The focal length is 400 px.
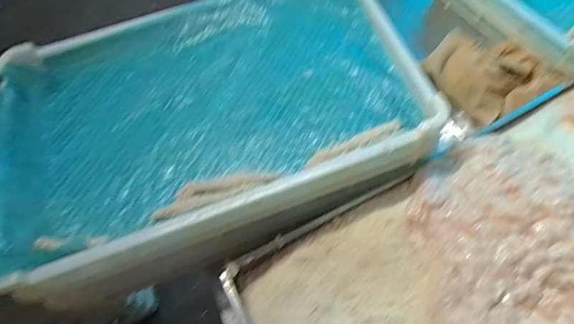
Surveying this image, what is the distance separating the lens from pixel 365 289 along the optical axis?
1.776 ft

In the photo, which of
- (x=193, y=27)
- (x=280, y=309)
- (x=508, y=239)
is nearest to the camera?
(x=508, y=239)

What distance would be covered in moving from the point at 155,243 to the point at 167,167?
0.369 ft

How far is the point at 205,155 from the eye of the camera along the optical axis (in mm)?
602

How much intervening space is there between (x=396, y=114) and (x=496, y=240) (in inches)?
8.70

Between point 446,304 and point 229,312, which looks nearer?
point 446,304

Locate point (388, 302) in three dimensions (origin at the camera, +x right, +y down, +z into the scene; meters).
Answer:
(0.135, 0.184, 0.528)

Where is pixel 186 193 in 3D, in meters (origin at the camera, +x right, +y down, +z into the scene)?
(-0.130, 0.040, 0.572)

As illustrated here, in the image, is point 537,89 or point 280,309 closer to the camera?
point 280,309

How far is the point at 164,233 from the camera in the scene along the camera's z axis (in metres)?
0.53

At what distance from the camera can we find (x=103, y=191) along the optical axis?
2.023ft

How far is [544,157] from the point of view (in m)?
0.52

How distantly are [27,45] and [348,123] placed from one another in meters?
0.56

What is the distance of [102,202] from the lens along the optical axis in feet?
1.99

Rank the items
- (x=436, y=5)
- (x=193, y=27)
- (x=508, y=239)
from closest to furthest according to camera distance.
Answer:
1. (x=508, y=239)
2. (x=193, y=27)
3. (x=436, y=5)

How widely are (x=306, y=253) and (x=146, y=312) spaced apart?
1099 millimetres

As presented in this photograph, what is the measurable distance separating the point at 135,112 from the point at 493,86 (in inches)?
23.19

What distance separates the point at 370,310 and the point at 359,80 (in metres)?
0.33

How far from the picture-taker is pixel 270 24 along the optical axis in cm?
69.3

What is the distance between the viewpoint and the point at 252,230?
0.60 metres

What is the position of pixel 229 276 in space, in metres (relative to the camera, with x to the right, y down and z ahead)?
(-0.072, 0.149, 0.565)

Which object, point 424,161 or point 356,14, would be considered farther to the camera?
point 356,14

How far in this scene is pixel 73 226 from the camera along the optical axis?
59.1 centimetres
